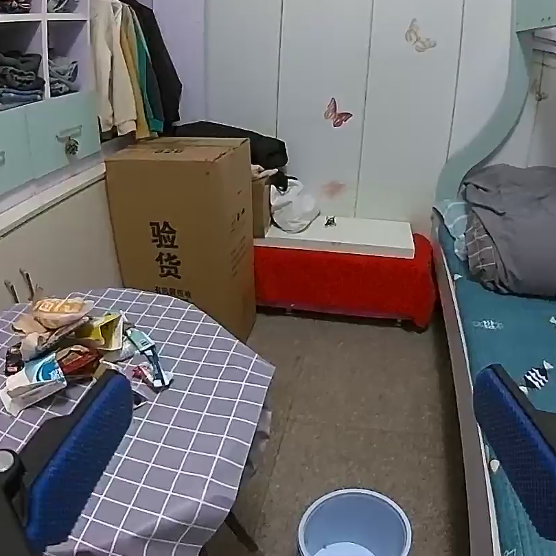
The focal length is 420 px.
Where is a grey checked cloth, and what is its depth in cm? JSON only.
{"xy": [165, 493], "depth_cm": 41.0}
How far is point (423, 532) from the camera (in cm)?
97.1
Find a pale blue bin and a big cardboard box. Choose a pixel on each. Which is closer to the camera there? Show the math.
Pale blue bin: at (352, 536), depth ≈ 92.4 cm
Big cardboard box: at (180, 195), depth ≈ 133.3 cm
Depths: 92.4 < 133.3
Closer: pale blue bin
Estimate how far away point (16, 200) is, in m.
1.074
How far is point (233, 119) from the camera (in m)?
1.928
